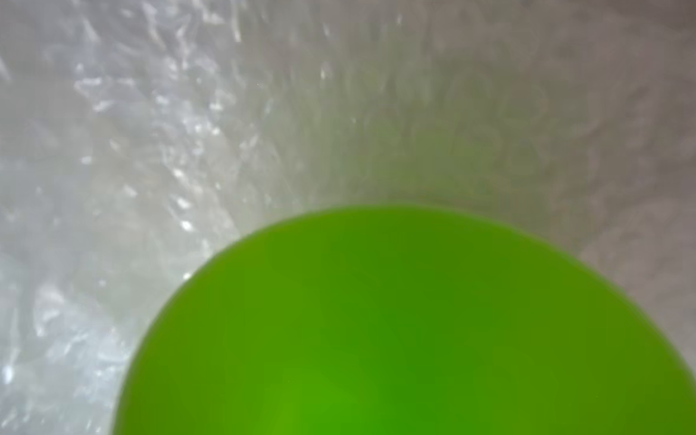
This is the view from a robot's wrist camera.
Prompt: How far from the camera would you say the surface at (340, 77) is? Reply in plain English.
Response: Somewhere near 9.5 centimeters.

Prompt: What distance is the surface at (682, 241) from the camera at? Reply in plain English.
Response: The camera is 9.7 centimeters from the surface at (682, 241).

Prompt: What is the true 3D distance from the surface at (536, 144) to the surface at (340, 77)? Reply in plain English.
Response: Somewhere around 4.8 centimeters.

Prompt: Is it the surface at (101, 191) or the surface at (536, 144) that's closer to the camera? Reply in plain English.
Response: The surface at (536, 144) is in front.

